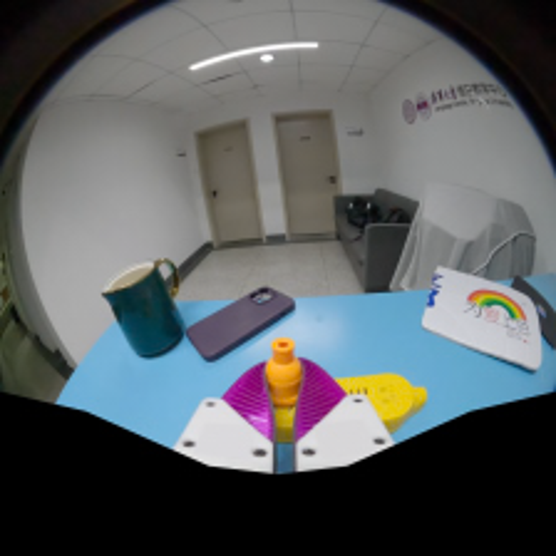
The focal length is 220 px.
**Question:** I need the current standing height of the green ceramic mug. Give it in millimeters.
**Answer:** 114 mm.

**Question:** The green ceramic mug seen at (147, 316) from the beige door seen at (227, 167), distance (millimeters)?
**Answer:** 3512 mm.

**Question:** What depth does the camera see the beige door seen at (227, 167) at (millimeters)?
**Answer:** 3158 mm.

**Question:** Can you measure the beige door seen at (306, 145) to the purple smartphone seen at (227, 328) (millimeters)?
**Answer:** 3371 mm.

